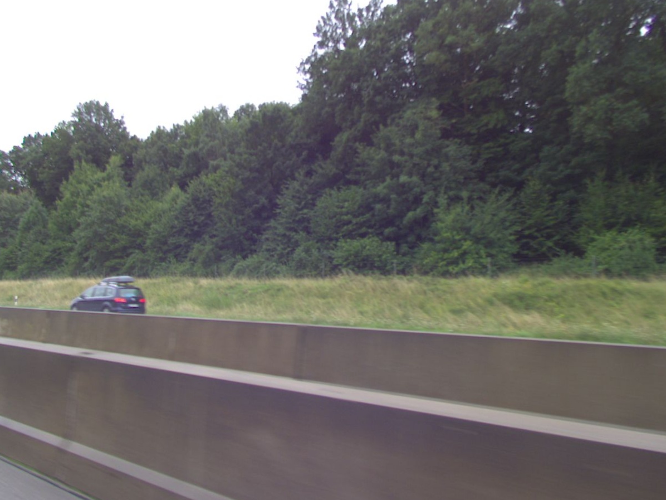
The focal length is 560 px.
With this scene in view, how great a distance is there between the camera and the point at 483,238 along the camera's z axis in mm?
40165

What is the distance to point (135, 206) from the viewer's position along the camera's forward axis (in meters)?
65.3

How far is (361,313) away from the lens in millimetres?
29022

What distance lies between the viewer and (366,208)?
47512mm

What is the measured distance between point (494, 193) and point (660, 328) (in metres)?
25.1

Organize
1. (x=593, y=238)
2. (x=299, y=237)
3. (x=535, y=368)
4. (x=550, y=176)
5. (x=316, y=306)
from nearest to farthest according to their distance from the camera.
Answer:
(x=535, y=368)
(x=316, y=306)
(x=593, y=238)
(x=550, y=176)
(x=299, y=237)

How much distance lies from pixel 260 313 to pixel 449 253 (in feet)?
50.4

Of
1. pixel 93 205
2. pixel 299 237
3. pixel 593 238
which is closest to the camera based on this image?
pixel 593 238

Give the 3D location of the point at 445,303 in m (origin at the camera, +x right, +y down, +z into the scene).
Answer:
(5.49, 2.58, 28.27)

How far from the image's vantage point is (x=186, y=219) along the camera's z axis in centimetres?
5829

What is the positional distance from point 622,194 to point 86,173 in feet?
218

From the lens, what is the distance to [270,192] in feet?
187

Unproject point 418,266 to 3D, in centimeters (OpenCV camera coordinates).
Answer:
(630, 121, 4299)

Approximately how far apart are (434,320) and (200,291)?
19312 mm

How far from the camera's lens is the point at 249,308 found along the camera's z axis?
3436cm

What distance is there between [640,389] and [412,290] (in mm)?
25868

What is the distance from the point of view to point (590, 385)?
470 cm

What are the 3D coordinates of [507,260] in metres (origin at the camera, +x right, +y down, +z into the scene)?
(11.59, 0.68, 39.27)

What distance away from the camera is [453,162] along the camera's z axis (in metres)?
44.3

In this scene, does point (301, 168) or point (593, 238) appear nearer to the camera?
point (593, 238)

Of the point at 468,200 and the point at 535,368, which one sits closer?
the point at 535,368

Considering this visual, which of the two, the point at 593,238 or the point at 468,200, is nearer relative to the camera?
the point at 593,238

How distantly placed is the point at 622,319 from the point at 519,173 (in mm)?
25285
